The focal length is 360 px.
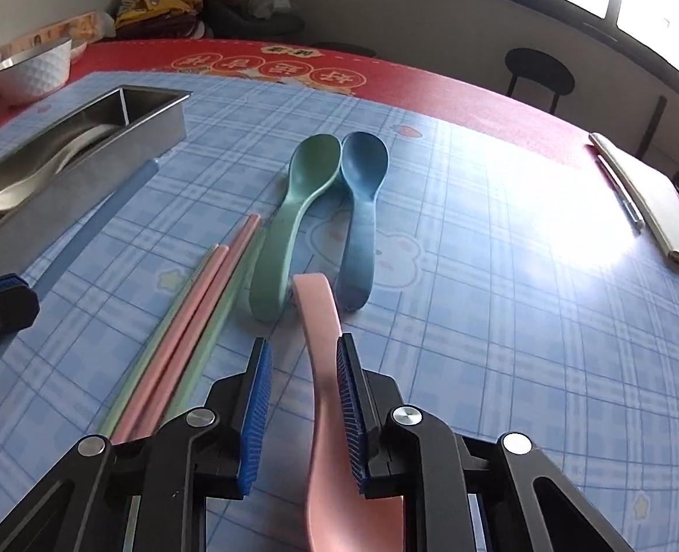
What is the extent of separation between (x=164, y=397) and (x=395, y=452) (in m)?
0.097

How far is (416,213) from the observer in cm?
22.9

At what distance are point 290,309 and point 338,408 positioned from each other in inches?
2.34

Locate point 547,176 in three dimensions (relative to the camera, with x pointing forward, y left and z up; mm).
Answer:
(302, -207, 94)

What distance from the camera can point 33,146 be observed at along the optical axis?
18.7cm

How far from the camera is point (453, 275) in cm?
19.6

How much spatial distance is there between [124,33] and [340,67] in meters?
0.618

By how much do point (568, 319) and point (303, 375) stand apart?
0.523 ft

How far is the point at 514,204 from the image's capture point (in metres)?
0.257

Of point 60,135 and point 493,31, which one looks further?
point 493,31

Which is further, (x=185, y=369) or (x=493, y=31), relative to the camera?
(x=493, y=31)

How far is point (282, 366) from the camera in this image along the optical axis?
0.148 metres

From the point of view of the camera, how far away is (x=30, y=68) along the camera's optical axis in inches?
11.14

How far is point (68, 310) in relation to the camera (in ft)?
0.476

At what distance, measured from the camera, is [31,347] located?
127 mm

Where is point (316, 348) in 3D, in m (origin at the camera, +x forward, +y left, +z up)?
(0.135, 0.008, -0.027)

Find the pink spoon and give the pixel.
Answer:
(337,434)

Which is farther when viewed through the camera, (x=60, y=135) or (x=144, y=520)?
(x=60, y=135)
